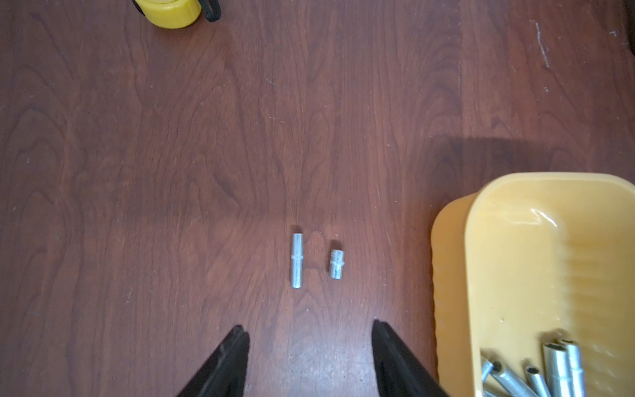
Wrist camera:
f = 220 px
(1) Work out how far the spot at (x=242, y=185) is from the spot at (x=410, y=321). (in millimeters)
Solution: I'd say 207 mm.
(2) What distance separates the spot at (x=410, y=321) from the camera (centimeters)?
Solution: 21.8 cm.
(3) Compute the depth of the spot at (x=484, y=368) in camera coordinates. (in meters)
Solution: The camera is 0.207 m from the spot at (x=484, y=368).
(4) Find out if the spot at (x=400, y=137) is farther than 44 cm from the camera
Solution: No
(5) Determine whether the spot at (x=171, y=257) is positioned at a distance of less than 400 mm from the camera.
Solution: Yes
